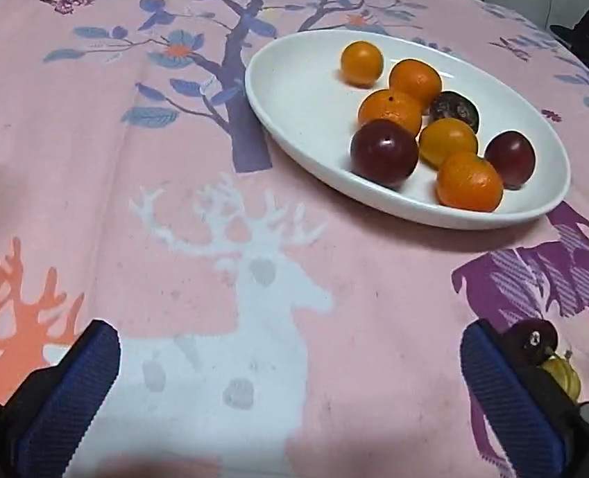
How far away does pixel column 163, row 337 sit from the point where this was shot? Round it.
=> 18 cm
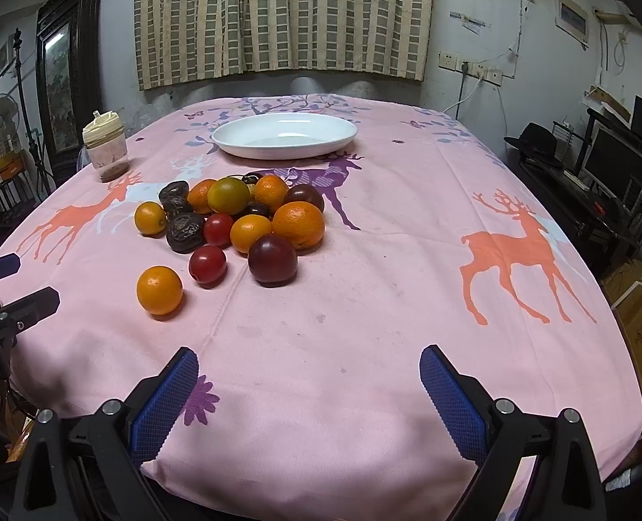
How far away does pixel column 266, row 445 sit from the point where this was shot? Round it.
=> 11 cm
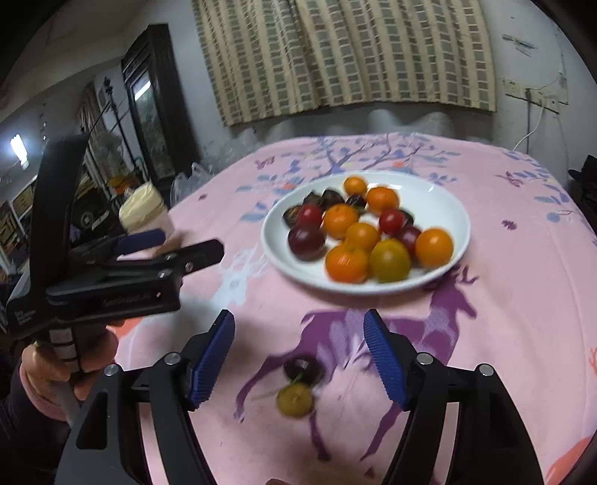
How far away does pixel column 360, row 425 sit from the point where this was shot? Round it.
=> 12 cm
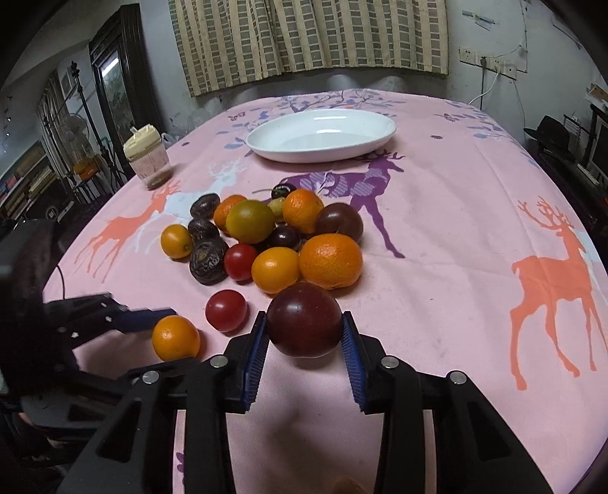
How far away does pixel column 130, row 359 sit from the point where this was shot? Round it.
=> 15 cm
